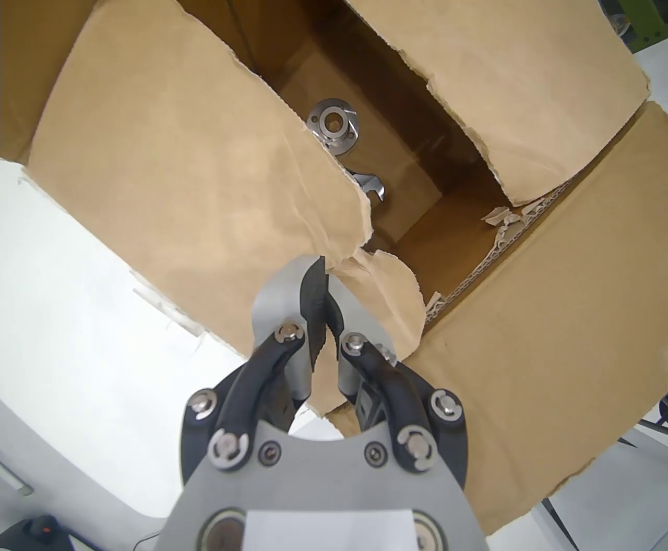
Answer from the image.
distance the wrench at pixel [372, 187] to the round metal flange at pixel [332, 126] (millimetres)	78
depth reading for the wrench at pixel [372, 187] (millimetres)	277
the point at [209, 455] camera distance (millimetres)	57
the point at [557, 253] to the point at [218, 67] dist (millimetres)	203
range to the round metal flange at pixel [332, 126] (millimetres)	266
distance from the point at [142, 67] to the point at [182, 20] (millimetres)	29
